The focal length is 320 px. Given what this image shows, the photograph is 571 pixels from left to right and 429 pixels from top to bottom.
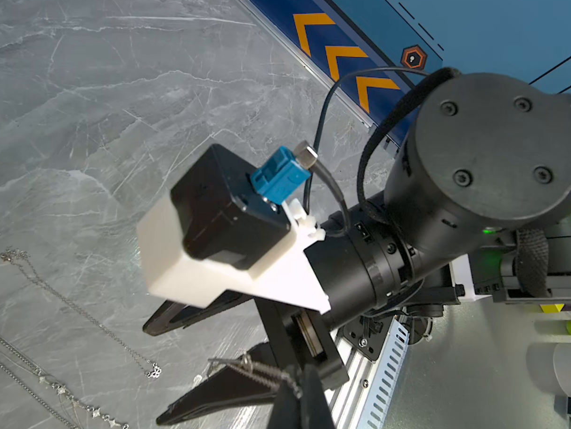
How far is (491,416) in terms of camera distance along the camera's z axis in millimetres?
508

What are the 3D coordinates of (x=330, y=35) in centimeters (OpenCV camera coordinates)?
(8.6, -31.6, 58.2)

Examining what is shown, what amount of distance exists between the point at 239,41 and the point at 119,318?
42.6cm

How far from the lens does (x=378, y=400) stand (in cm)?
44.1

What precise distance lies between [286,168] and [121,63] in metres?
0.430

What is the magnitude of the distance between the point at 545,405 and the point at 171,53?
84.8 centimetres

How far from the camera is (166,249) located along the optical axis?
111 mm

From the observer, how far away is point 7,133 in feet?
1.202

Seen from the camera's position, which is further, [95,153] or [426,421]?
[426,421]

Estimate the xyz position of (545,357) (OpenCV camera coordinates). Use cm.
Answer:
(50.6, 25.8, 59.6)

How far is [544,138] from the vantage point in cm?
11.8

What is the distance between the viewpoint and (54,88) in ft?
1.305

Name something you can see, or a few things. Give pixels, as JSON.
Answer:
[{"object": "thin silver necklace", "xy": [257, 370]}]

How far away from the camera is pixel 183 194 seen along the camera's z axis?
11.5cm

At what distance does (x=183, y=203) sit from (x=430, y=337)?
0.512 meters

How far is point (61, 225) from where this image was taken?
1.184 feet

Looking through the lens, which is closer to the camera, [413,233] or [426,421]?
[413,233]

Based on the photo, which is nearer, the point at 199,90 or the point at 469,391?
the point at 199,90
